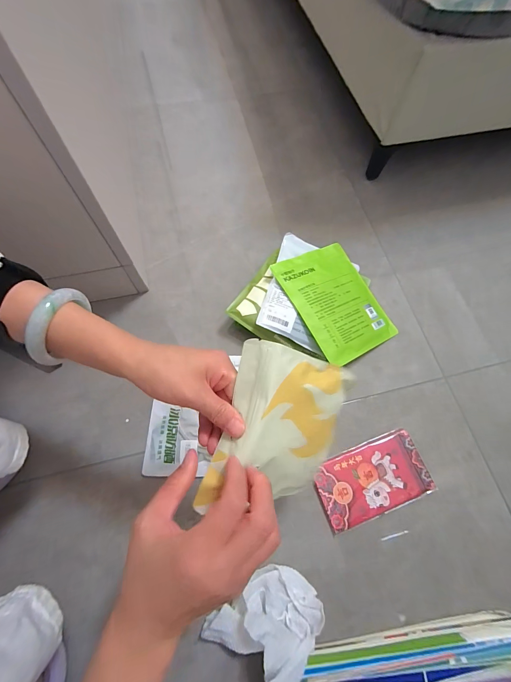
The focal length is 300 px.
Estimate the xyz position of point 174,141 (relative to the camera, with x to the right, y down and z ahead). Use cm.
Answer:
(-19.9, -48.9, 72.4)

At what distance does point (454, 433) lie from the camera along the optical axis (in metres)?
0.480

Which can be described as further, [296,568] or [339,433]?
[339,433]

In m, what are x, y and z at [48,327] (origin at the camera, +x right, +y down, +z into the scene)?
(-0.170, -0.011, 0.242)

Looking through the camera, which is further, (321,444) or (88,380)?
(88,380)

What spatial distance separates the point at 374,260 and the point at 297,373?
43.2 cm

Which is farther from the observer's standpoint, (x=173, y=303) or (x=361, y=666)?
(x=173, y=303)

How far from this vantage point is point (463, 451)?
1.544 feet

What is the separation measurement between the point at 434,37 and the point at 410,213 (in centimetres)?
28.0

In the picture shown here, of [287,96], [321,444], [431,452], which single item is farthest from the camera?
[287,96]

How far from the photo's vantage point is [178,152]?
0.709 meters

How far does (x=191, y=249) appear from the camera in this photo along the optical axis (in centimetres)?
60.2

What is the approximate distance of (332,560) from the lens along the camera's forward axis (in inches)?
16.30

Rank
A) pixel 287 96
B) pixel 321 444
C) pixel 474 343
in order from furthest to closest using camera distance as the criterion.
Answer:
pixel 287 96 > pixel 474 343 > pixel 321 444

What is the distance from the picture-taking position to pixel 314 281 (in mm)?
525

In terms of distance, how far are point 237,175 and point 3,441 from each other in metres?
0.666

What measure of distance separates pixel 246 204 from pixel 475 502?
2.233 feet

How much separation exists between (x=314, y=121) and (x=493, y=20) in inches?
15.21

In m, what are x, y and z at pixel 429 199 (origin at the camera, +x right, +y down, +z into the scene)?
(0.399, -0.323, 0.676)

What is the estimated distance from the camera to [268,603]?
0.379m

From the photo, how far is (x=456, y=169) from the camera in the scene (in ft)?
2.304

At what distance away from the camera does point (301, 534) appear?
0.423 m

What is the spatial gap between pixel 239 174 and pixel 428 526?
2.535ft
